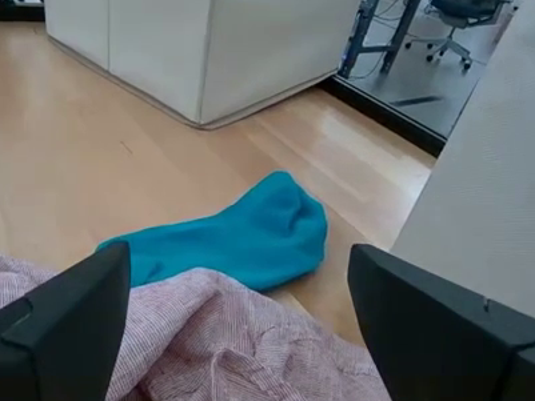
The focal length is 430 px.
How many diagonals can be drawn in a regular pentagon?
A regular pentagon has five diagonals.

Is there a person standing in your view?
No, I don't see anyone in view.

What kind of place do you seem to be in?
It looks like an office-like indoor space with a light wood-coloured surface, and there's a wheeled chair in the background.

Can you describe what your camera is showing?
Between my two dark gripper fingers I see a teal cloth and a pale, finely striped reddish cloth on a light wood-coloured surface, with pale panels and a wheeled chair farther back.

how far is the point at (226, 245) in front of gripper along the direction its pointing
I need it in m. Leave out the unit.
0.17

